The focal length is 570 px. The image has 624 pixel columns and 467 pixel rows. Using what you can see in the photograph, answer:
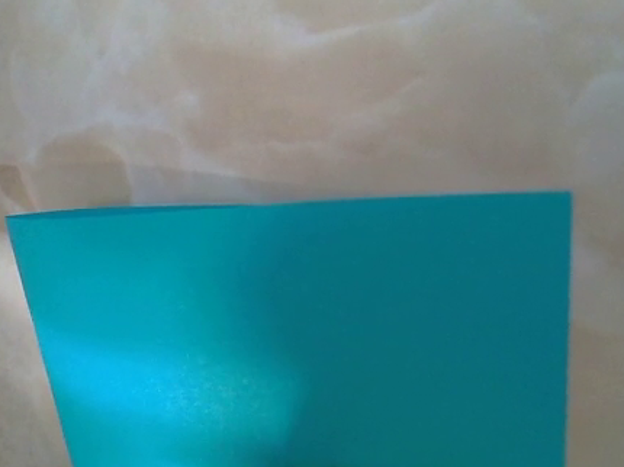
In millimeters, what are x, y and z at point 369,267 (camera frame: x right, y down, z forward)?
(8, 5, 77)

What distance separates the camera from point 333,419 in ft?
0.276

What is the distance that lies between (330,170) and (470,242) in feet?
0.071

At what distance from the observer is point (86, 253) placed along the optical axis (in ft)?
0.330

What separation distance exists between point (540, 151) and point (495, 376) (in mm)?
28

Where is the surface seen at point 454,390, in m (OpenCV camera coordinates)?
(0.019, 0.021, 0.075)

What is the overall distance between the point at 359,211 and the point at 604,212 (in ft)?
0.094

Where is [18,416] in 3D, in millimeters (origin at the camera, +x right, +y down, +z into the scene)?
(-73, 45, 135)

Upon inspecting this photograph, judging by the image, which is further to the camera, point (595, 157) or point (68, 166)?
point (68, 166)

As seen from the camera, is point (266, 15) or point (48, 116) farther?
point (48, 116)

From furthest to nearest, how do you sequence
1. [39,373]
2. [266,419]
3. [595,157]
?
[39,373] → [266,419] → [595,157]

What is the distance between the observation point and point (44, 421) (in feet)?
0.424

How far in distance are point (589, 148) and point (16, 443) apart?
0.143 m

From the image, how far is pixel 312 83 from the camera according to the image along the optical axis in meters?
0.079

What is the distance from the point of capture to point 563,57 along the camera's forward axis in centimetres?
6.4

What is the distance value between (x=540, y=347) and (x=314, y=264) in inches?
1.23

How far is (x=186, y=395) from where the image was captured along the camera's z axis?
0.318 ft

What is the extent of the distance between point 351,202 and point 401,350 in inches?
0.83

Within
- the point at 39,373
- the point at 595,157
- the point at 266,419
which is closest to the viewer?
the point at 595,157

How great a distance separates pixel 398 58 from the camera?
7.3 centimetres

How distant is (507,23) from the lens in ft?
0.216

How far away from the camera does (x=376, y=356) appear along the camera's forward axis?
79 millimetres

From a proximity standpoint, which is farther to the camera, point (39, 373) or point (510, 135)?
point (39, 373)
